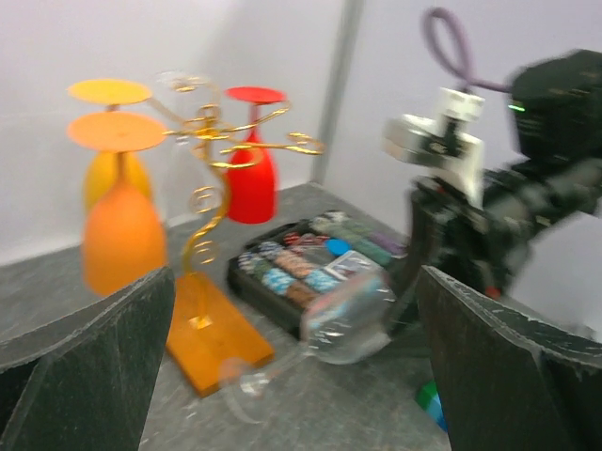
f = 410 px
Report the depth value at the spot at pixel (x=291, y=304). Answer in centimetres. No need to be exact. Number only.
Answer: 62
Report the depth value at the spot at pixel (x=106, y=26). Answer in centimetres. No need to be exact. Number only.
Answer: 64
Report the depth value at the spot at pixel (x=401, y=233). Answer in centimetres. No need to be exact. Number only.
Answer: 100
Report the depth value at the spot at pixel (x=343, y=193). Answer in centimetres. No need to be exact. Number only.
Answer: 113
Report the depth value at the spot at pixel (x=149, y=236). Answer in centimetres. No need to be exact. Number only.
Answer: 39
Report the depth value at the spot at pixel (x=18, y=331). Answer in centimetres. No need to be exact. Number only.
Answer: 56
